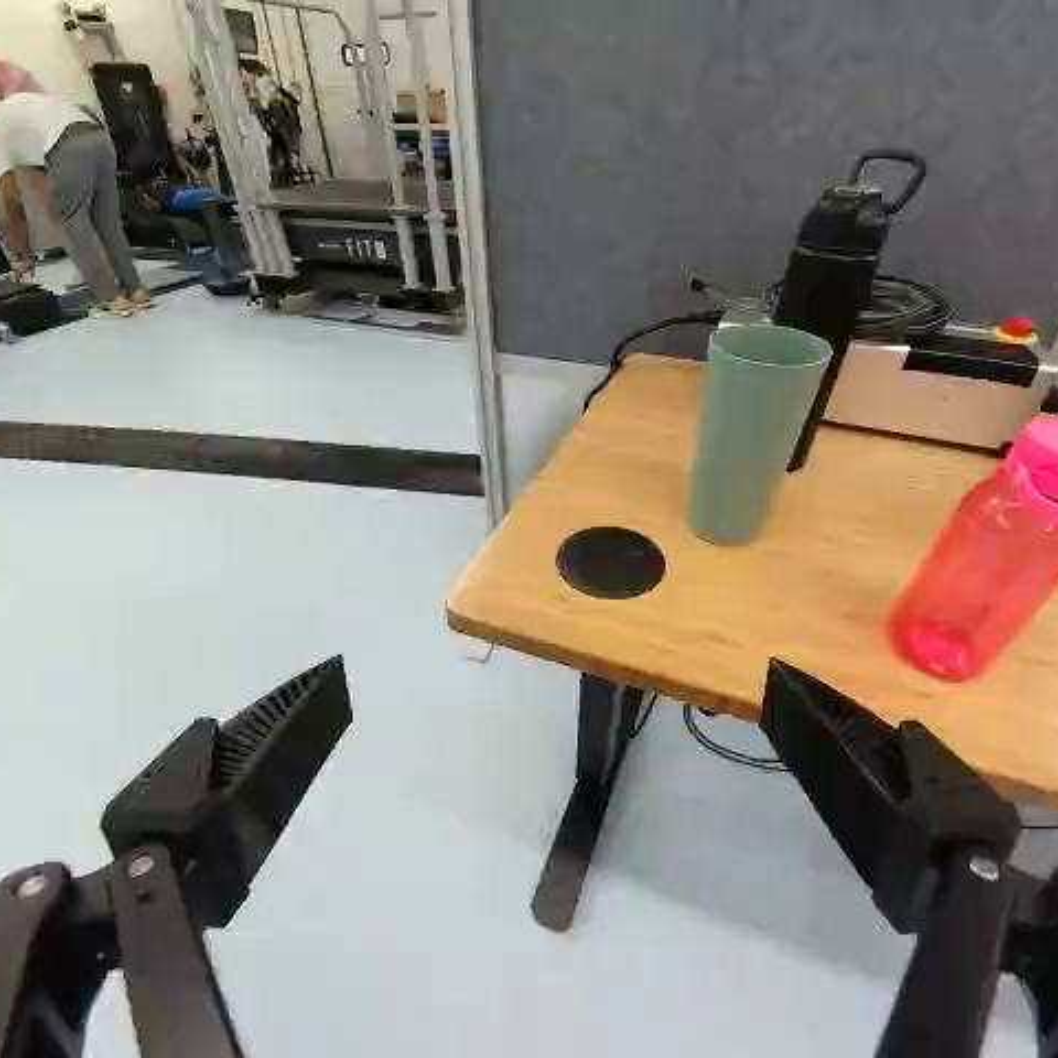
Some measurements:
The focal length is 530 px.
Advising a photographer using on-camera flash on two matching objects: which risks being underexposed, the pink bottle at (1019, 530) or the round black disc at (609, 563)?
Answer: the round black disc
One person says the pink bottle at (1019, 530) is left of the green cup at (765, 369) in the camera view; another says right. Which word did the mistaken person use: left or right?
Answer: left
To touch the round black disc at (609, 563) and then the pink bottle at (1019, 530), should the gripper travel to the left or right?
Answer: right
